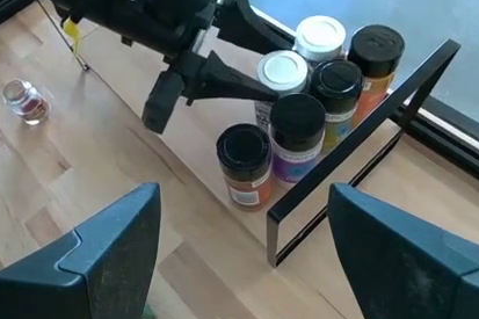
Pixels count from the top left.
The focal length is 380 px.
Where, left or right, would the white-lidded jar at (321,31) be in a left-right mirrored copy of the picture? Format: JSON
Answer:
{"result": "left"}
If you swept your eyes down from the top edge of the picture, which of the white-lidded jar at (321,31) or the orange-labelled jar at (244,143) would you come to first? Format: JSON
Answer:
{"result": "the white-lidded jar"}
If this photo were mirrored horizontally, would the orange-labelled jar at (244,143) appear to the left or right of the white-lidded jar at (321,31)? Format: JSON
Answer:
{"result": "right"}
